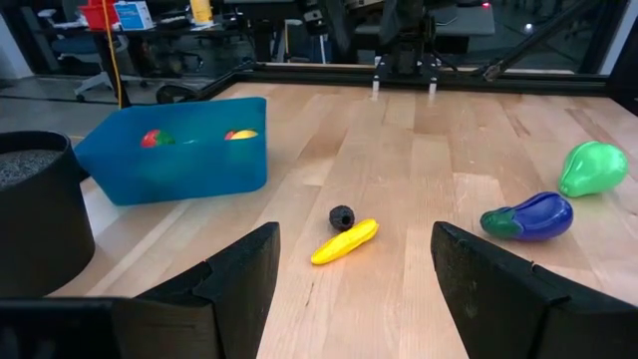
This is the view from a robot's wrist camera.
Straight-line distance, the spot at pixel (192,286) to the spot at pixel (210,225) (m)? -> roughly 0.257 metres
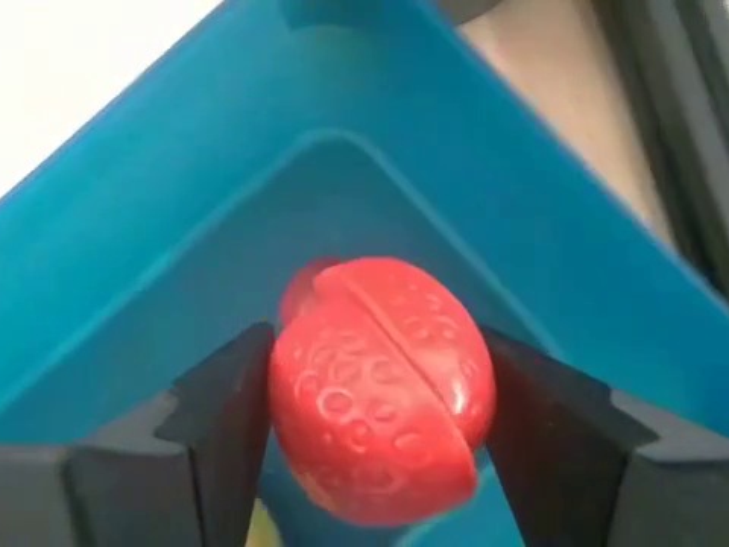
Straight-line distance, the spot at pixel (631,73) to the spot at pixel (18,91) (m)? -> roughly 0.198 metres
